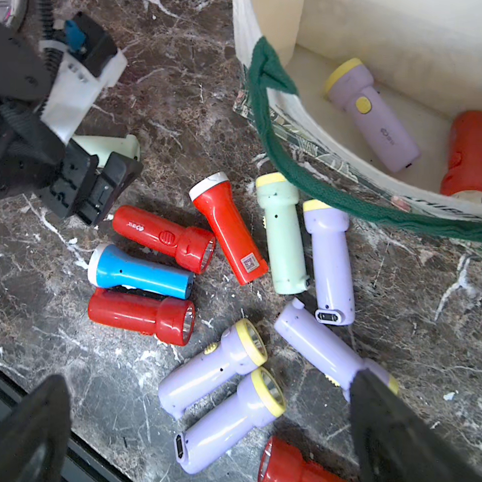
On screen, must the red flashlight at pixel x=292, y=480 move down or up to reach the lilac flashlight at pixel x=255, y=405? Up.
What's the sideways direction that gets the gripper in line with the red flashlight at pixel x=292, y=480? Right.
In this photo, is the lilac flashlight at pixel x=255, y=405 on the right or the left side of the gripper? Right.
